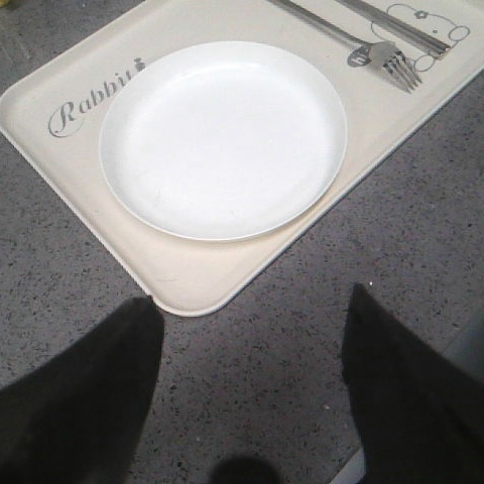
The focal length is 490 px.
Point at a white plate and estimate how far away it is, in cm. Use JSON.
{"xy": [221, 136], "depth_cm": 38.5}
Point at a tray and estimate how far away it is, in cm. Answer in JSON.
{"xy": [191, 292], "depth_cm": 32.8}
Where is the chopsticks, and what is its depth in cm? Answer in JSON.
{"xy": [403, 31], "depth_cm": 43.0}
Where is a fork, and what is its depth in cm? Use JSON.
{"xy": [389, 62], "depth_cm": 41.2}
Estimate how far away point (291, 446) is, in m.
0.281
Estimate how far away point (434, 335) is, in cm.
30.5
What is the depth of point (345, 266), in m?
0.331
